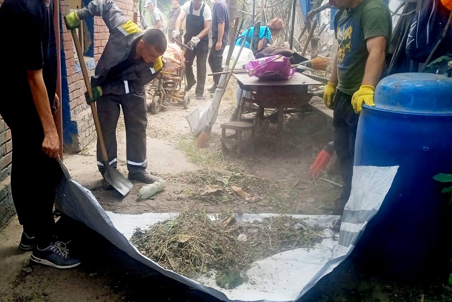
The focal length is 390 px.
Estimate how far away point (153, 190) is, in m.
3.662
